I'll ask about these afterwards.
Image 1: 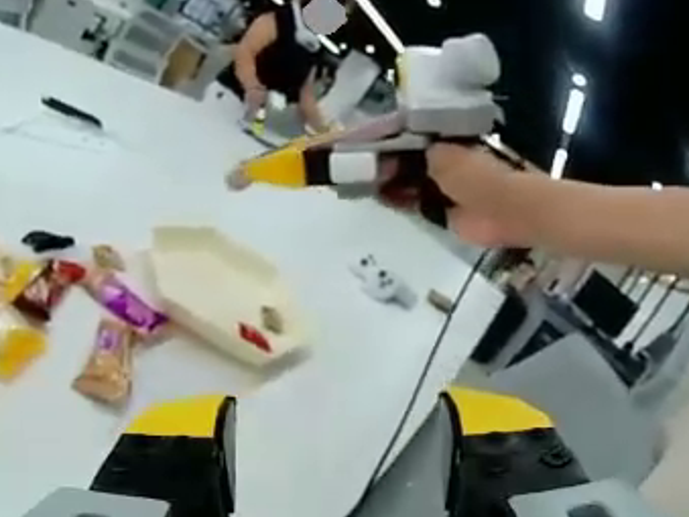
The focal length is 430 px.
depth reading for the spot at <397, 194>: 35 centimetres
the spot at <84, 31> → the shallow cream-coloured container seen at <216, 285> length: 284 centimetres
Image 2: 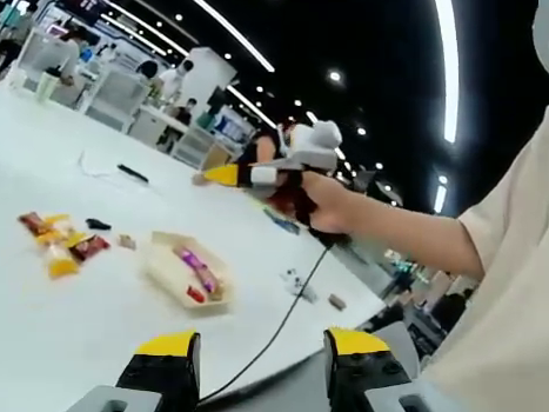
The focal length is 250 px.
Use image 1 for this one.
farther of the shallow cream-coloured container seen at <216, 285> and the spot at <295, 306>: The spot at <295, 306>
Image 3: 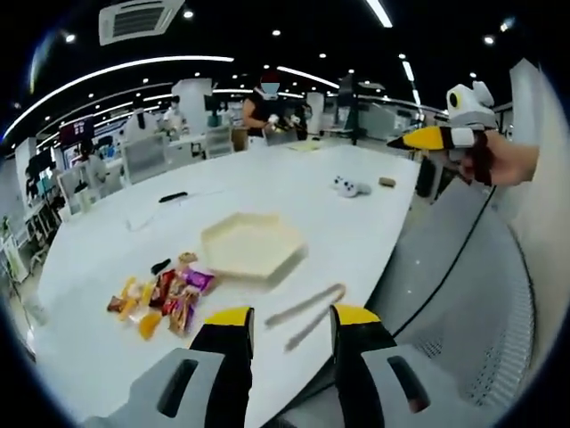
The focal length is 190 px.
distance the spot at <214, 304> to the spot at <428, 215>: 45 centimetres
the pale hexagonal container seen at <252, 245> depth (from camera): 39 centimetres
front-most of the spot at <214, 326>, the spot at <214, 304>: The spot at <214, 326>
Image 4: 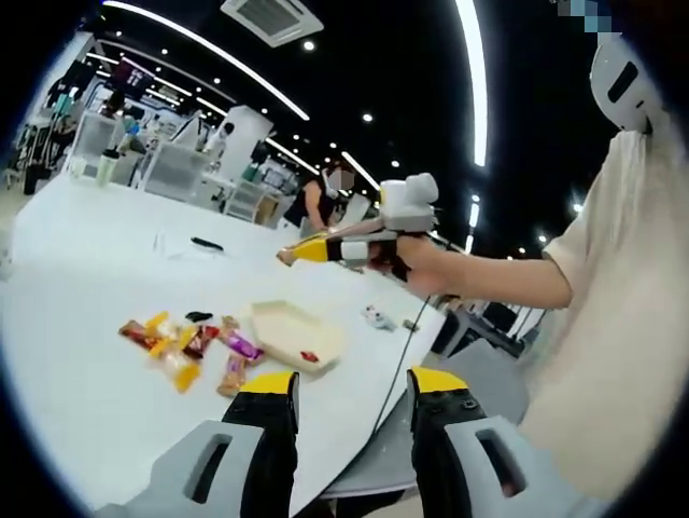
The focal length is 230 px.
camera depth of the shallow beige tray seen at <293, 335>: 47 centimetres
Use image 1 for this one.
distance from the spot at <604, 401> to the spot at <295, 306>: 39 centimetres
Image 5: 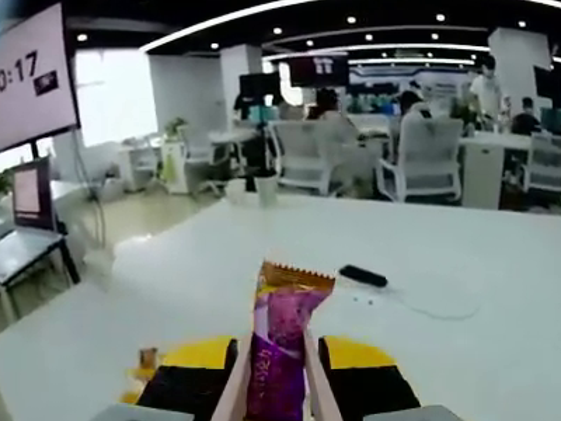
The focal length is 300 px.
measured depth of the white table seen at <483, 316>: 45 centimetres
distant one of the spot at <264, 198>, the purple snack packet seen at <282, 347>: The spot at <264, 198>
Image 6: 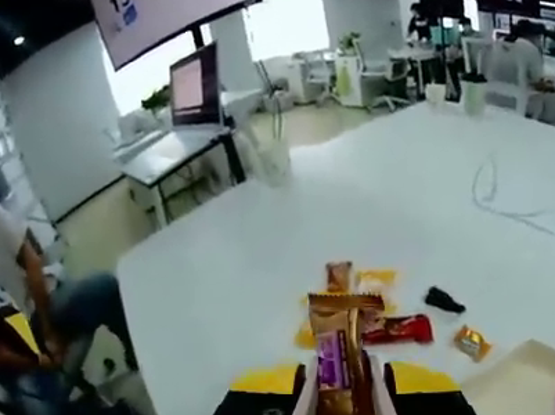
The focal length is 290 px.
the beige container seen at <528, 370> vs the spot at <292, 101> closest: The beige container seen at <528, 370>
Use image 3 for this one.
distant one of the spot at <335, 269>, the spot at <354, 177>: The spot at <354, 177>
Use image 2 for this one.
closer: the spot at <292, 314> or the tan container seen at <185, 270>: The tan container seen at <185, 270>
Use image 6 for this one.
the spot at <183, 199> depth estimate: 272 centimetres
